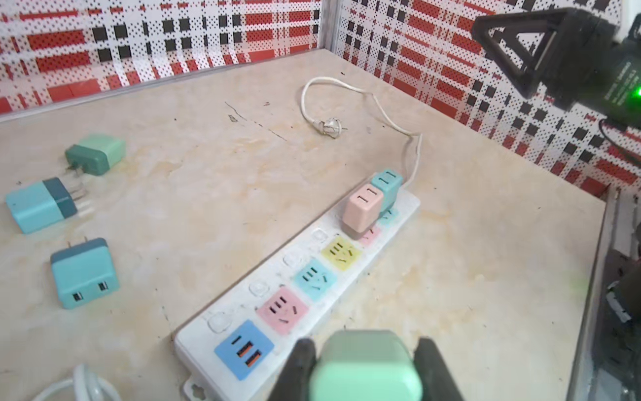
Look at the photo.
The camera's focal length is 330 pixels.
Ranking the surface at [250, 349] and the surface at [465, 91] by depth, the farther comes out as the surface at [465, 91].
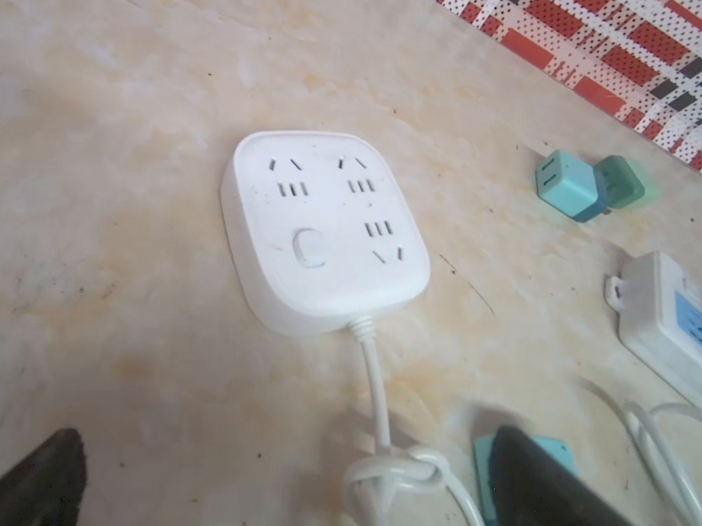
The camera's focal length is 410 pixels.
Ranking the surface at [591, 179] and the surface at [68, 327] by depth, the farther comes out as the surface at [591, 179].
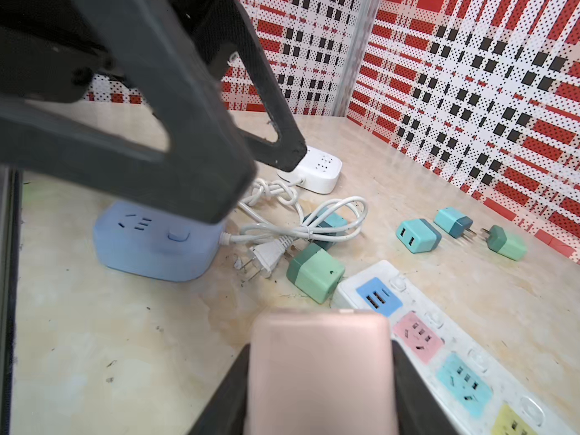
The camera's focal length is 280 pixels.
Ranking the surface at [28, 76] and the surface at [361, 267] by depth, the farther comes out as the surface at [361, 267].
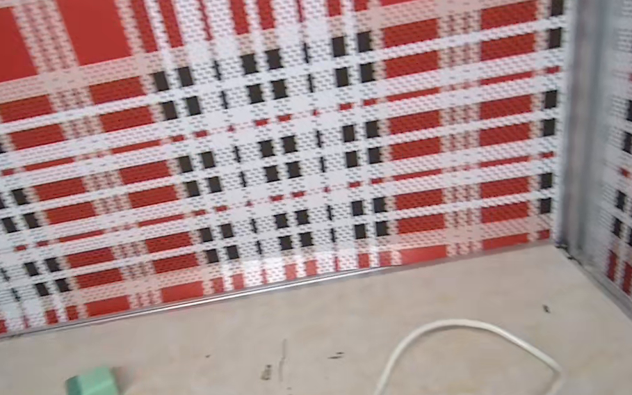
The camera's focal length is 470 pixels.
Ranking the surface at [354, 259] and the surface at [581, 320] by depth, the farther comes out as the surface at [354, 259].
